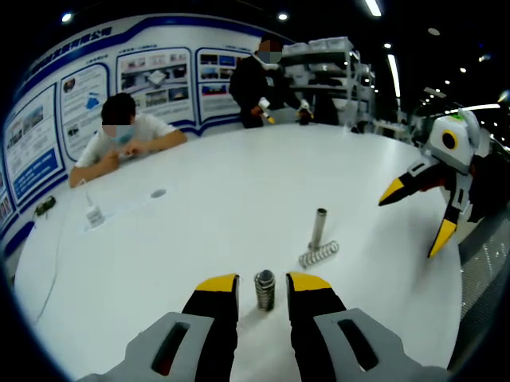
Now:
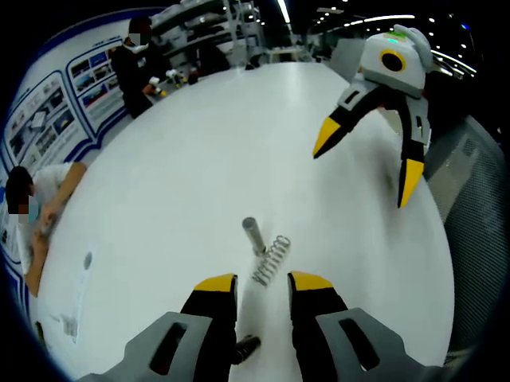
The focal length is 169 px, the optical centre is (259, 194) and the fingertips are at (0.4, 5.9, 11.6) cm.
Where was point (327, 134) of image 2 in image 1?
[393, 190]
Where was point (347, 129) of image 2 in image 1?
[409, 191]
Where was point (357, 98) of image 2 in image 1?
[422, 168]
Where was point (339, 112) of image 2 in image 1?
[406, 176]
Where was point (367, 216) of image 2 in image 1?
[404, 264]
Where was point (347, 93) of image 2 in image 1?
[416, 164]
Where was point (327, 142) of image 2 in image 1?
[391, 195]
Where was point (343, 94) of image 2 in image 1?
[412, 164]
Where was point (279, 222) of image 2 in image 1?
[336, 236]
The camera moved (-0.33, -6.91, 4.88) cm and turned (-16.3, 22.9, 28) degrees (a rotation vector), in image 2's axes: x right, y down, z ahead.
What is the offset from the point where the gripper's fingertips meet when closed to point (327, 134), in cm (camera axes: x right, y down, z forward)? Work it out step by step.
In image 1: (393, 190)
Lens distortion: too large to triangulate
Depth by eye ≈ 16.4 cm
Right of the camera ≈ 7.4 cm
Down from the camera ≈ -6.5 cm
Offset = (right, down, depth) - fingertips = (7.4, -6.5, 16.4) - (0.4, 5.9, 11.6) = (7.0, -12.4, 4.8) cm
Between the fingers? no
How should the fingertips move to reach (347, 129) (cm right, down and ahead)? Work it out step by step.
In image 1: (409, 191)
Lens distortion: too large to triangulate
Depth by eye ≈ 16.0 cm
Right of the camera ≈ 9.8 cm
Down from the camera ≈ -7.3 cm
Offset = (right, down, depth) - fingertips = (9.8, -7.3, 16.0) - (0.4, 5.9, 11.6) = (9.4, -13.2, 4.4) cm
Between the fingers? no
